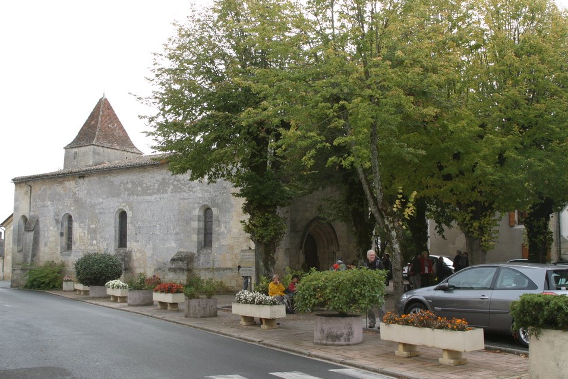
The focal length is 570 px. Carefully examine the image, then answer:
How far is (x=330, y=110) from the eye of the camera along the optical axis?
507 inches

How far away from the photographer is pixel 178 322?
51.2ft

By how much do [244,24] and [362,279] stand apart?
28.9 feet

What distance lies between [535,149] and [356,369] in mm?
9206

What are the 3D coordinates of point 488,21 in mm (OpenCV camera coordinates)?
(5936, -4882, 16424)

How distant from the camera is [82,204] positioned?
3362 centimetres

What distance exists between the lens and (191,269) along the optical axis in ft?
87.3

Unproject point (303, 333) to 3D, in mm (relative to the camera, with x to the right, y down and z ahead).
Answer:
(460, 3328, 13099)

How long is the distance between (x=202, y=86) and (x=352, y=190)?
6.67m

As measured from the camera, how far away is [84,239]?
33276 millimetres

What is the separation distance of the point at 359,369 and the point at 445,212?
14.3 m

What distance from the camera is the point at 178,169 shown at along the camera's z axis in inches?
709

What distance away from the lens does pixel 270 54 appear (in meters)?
14.2

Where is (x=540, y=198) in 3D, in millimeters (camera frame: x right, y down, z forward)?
(8114, 292, 17853)

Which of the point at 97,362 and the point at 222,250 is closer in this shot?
the point at 97,362

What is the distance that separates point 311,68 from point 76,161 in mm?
29719

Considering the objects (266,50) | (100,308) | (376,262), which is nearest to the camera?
(376,262)

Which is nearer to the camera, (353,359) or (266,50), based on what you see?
(353,359)

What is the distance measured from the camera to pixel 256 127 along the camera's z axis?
1706 centimetres

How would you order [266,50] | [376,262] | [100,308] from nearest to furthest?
[376,262] < [266,50] < [100,308]

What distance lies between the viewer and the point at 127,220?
3083 centimetres

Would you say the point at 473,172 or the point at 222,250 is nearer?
the point at 473,172

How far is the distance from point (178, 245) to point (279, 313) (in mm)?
15062
